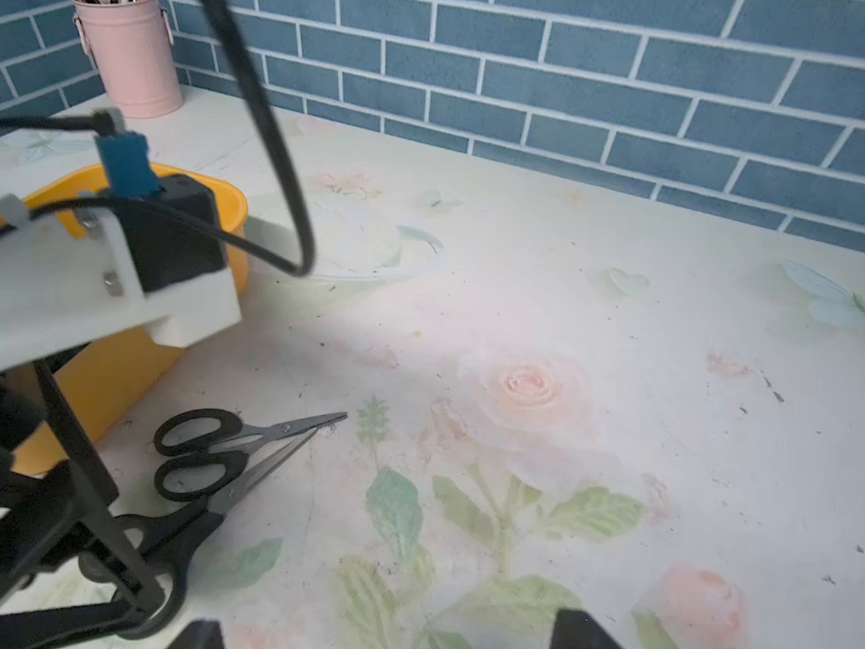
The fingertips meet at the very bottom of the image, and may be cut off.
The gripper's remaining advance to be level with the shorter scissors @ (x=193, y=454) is 17 centimeters.
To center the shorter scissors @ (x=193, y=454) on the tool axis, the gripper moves 11 centimeters left and 9 centimeters down.
